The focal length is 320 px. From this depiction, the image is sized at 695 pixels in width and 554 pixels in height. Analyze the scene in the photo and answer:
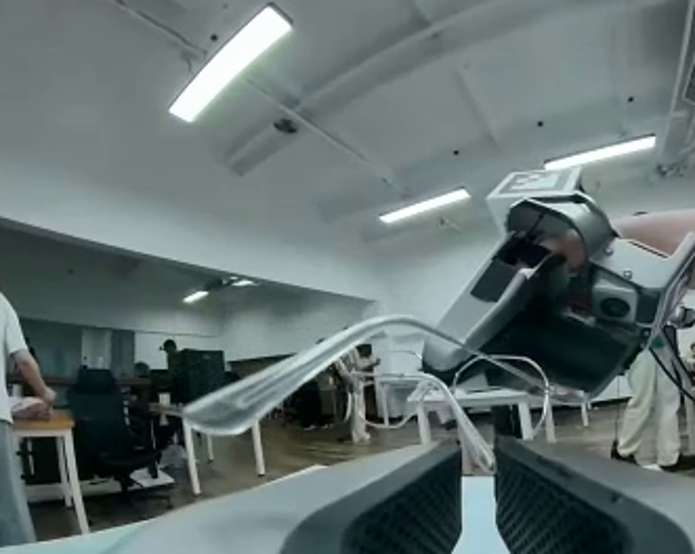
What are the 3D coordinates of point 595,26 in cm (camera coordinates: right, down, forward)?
(180.6, -218.2, 167.8)

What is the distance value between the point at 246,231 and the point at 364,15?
2619 millimetres

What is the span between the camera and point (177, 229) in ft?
10.89

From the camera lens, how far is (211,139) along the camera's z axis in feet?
11.57

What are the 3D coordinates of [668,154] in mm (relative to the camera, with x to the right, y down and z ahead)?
(3962, -1746, 2551)

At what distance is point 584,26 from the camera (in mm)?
1720

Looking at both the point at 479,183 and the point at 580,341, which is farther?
the point at 479,183

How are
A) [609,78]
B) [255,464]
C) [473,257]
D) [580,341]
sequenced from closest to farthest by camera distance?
[580,341], [609,78], [255,464], [473,257]

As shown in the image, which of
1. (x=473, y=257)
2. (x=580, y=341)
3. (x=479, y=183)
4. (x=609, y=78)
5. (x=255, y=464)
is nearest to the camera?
(x=580, y=341)

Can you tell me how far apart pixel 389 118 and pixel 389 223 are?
217.1 cm

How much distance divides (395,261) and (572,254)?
5.49 m

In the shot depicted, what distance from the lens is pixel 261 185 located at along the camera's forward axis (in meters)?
4.20

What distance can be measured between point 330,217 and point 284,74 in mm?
2529

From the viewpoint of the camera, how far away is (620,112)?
7.752 feet

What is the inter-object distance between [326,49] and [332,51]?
0.188 feet

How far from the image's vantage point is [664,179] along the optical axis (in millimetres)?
2929

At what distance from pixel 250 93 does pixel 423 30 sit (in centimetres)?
167.9

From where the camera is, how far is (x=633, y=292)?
0.12m

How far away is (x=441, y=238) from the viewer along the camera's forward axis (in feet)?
16.85

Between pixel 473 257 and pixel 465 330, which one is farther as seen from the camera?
pixel 473 257

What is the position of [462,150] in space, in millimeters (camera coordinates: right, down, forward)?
(1287, -1549, 3480)

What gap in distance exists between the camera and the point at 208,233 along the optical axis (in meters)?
3.60

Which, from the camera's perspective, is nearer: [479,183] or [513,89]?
[513,89]
